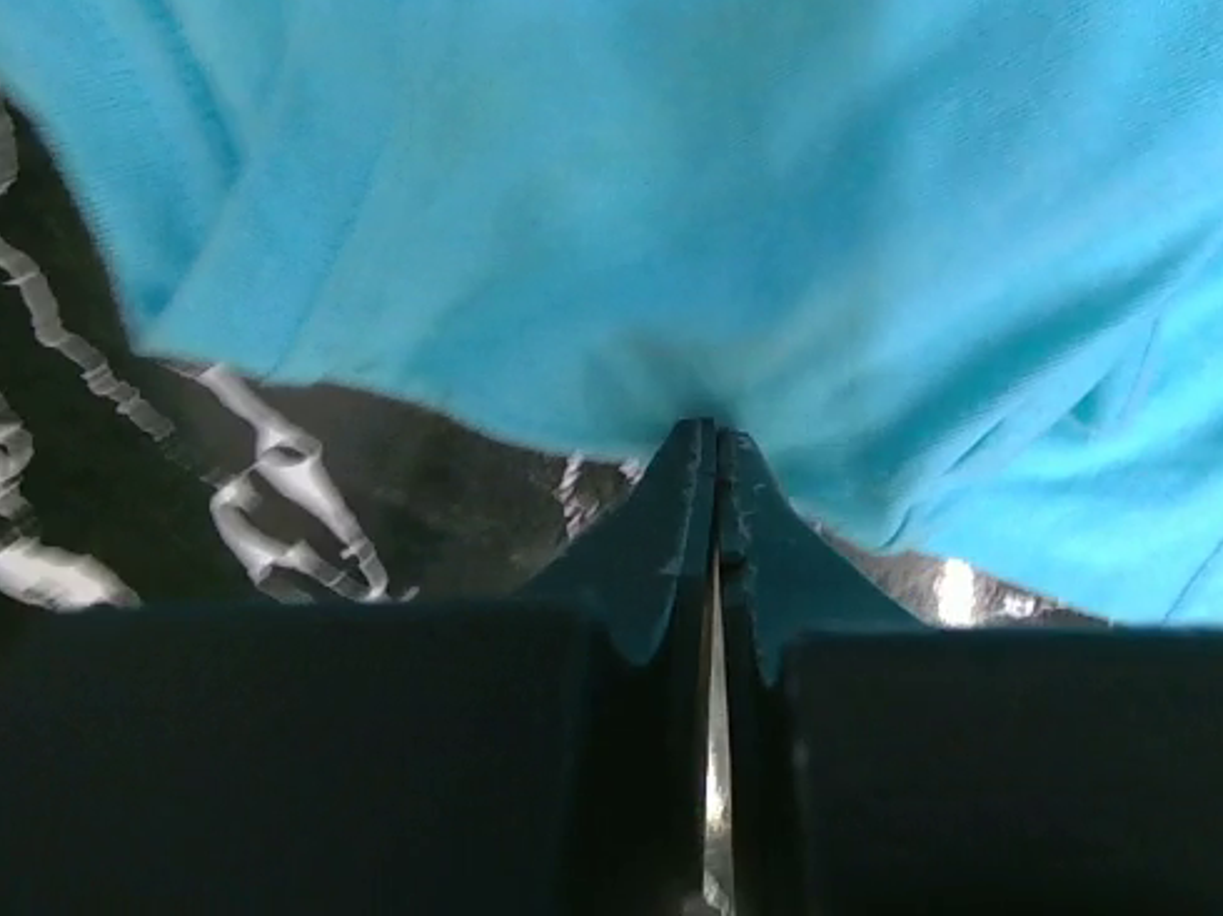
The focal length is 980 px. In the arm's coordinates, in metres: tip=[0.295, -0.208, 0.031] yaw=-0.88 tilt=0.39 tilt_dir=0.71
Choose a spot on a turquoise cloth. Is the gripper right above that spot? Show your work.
Turquoise cloth: pixel (992, 111)
Where the gripper would land: (720, 429)
Offset right in the picture ≈ 0.036 m
Offset up in the picture ≈ 0.052 m
Picture right, in the arm's axes = (cos(yaw), sin(yaw)) = (cos(-0.88), sin(-0.88)) = (0.637, -0.771)
Picture up, in the arm's axes = (-sin(yaw), cos(yaw)) = (0.771, 0.637)
Move = offset right × picture right + offset up × picture up = 0.036 × (0.637, -0.771) + 0.052 × (0.771, 0.637) = (0.063, 0.005) m
New position = tip + move = (0.295, -0.208) + (0.063, 0.005) = (0.358, -0.203) m
Distance to move = √(0.063² + 0.005²) = 0.063 m
Lined up (within 0.02 m)? 0.063 ≥ 0.02, so no
